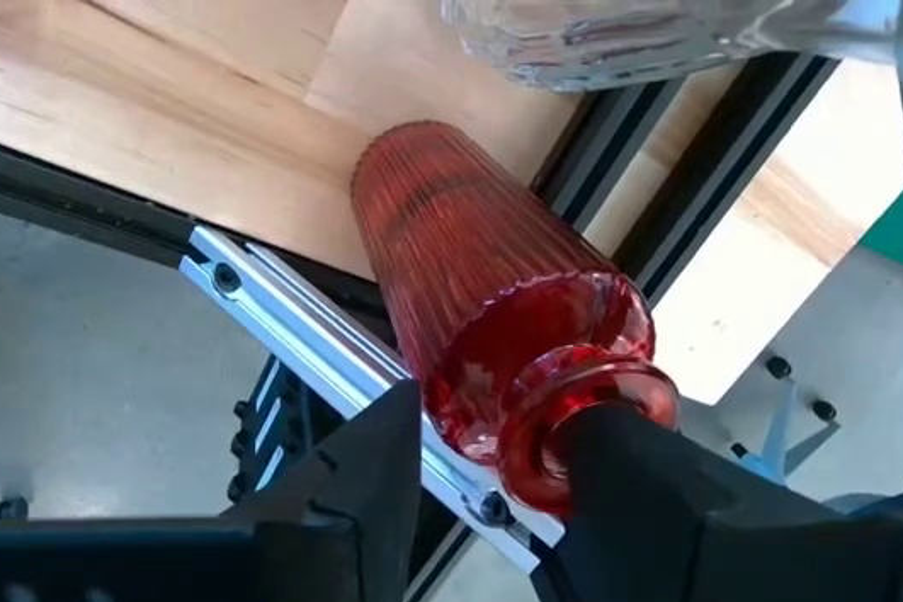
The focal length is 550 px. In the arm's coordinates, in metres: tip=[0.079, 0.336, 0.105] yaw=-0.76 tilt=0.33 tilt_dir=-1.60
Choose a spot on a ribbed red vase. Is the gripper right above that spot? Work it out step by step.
Ribbed red vase: pixel (522, 322)
Going straight down, the gripper lands at: (501, 400)
Gap right in the image ≈ 0.003 m
Gap up in the image ≈ 0.018 m
Image right, in the arm's axes = (cos(yaw), sin(yaw)) = (cos(-0.76), sin(-0.76)) = (0.725, -0.689)
Image up, in the arm's axes = (-sin(yaw), cos(yaw)) = (0.689, 0.725)
Move = gap right × image right + gap up × image up = 0.003 × (0.725, -0.689) + 0.018 × (0.689, 0.725) = (0.015, 0.011) m
New position = tip + move = (0.079, 0.336) + (0.015, 0.011) = (0.094, 0.347) m
Length of the move = √(0.015² + 0.011²) = 0.019 m
Lined up (within 0.02 m)? 0.019 < 0.02, so yes
